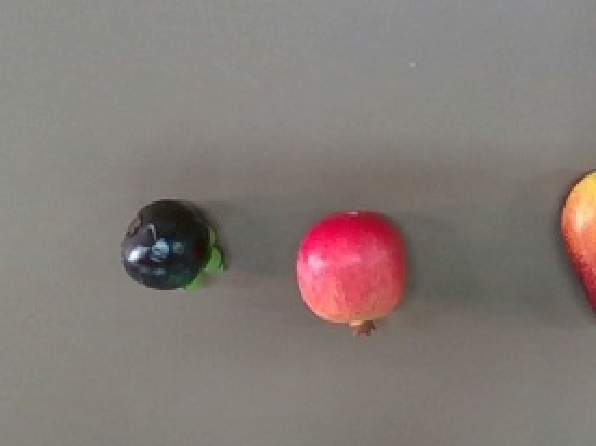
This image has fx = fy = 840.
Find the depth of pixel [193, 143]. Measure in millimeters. 619 millimeters.
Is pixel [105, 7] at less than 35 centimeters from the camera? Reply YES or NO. NO.
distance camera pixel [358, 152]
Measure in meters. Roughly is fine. 0.60 meters.
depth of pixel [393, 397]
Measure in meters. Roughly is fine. 0.66 meters.
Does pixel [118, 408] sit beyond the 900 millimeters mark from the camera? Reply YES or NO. NO.
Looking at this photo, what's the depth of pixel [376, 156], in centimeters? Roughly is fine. 60 centimeters.
